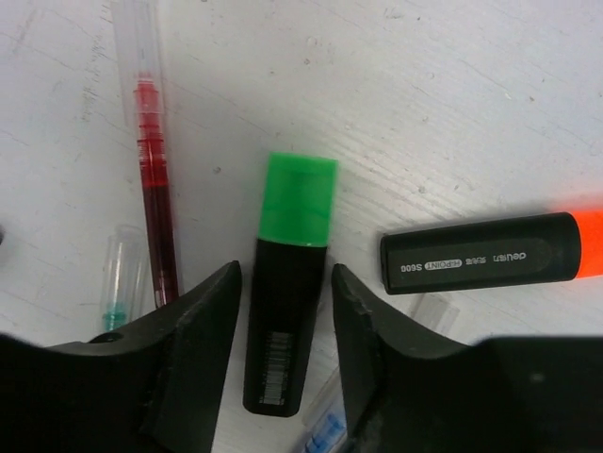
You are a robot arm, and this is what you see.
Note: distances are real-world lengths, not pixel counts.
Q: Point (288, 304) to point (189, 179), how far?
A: 2.4 inches
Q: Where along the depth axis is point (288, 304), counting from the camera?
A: 5.4 inches
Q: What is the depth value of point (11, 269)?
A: 5.7 inches
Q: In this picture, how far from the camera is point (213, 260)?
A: 5.8 inches
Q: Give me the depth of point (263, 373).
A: 5.7 inches
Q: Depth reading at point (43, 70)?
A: 5.3 inches
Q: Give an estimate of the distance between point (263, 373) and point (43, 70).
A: 5.5 inches
